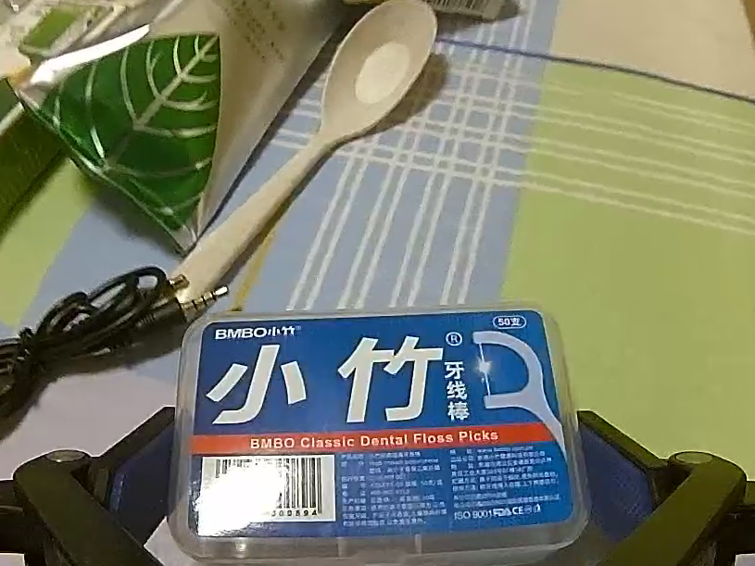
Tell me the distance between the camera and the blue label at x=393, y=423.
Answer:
12.0 cm
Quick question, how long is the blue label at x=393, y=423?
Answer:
6.6 cm
